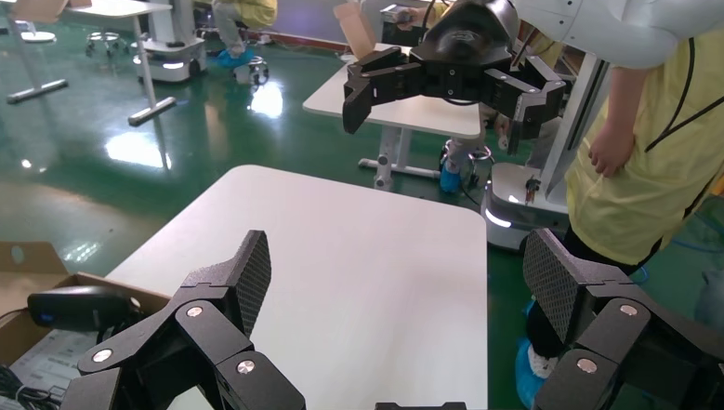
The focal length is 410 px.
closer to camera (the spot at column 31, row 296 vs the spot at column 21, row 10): The spot at column 31, row 296.
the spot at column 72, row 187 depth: 2.25 m.
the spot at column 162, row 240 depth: 0.72 m.
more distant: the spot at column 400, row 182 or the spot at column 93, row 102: The spot at column 93, row 102.
